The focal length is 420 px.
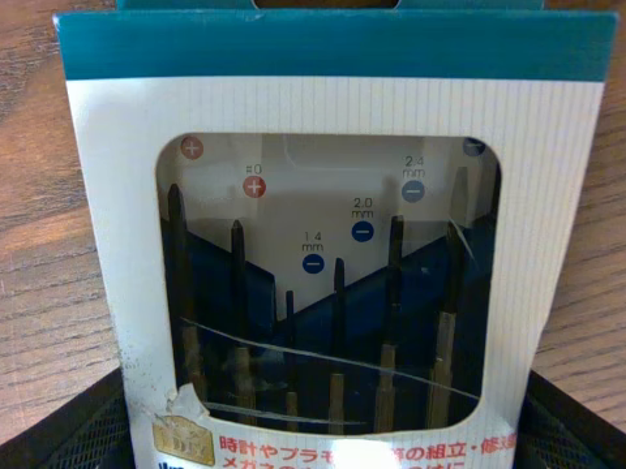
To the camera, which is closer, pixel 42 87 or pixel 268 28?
pixel 268 28

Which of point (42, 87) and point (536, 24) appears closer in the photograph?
point (536, 24)

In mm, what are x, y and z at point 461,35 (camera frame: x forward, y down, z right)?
(54, -25, 19)

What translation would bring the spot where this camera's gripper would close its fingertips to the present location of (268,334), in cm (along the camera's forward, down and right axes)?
(-2.1, -1.7, -0.8)

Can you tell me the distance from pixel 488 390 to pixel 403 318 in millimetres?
18

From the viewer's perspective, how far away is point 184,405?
73 millimetres

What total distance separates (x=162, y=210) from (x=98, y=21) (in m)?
0.027

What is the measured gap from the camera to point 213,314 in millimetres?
72

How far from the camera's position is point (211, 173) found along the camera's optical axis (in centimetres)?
6.7

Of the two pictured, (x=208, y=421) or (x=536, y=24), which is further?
(x=208, y=421)

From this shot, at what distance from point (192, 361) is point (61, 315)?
44mm

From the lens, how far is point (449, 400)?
0.232ft

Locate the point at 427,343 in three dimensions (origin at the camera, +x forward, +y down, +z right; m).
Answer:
(0.071, 0.018, 0.019)

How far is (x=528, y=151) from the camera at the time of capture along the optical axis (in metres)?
0.058

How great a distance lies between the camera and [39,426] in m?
0.063

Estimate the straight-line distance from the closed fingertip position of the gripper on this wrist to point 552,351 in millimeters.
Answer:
55

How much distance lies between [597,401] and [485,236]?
0.068 metres

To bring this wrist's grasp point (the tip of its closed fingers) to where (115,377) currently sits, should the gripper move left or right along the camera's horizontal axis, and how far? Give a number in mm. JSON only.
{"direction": "left", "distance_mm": 37}

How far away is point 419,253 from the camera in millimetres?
69

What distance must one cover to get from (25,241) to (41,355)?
28mm

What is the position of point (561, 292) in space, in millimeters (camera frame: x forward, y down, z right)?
(92, 13, 54)

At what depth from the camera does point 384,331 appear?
0.072 metres

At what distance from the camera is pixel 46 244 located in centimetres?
9.1
